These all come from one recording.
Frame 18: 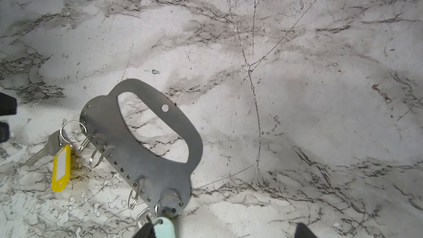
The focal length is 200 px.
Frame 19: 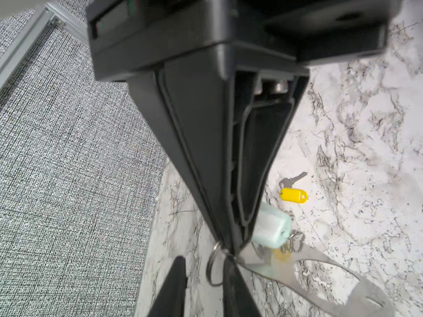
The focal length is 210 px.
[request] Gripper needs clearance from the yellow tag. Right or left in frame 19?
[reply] Left
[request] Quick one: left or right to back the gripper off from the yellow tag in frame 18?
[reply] Right
